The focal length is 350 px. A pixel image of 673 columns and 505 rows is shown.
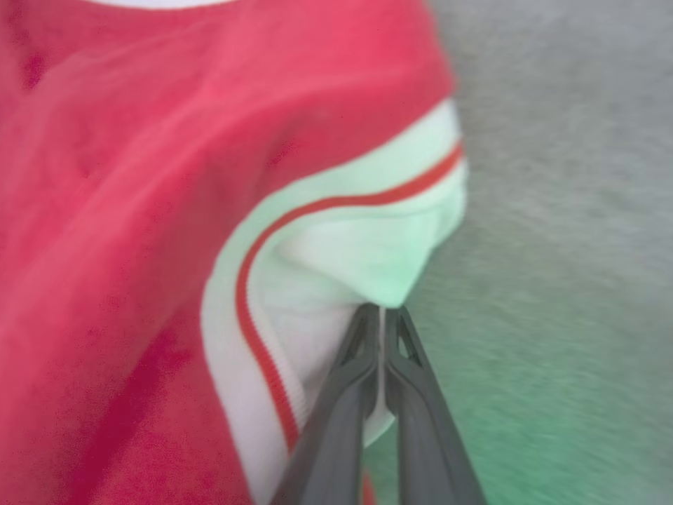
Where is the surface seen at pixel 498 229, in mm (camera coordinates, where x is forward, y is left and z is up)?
(120, -59, 8)

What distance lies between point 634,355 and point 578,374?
0.067 ft

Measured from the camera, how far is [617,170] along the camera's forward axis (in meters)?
0.116

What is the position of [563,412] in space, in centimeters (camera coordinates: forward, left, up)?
(10.6, -7.5, -5.3)

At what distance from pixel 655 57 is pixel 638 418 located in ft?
0.461

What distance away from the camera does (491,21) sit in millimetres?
137

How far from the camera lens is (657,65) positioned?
12.2 cm

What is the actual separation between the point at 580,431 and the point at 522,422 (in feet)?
0.062

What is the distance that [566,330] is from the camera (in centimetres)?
11.0

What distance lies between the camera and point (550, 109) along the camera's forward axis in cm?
12.4

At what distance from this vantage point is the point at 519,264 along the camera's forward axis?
117 mm

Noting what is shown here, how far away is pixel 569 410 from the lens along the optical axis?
4.17 inches

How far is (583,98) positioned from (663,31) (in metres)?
0.053

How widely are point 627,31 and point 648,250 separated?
0.309 ft

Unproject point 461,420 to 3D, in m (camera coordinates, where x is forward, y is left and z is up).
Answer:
(0.113, -0.042, -0.057)

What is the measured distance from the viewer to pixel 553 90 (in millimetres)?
126

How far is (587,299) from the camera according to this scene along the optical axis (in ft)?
0.361

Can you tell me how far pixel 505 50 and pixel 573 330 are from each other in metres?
0.113
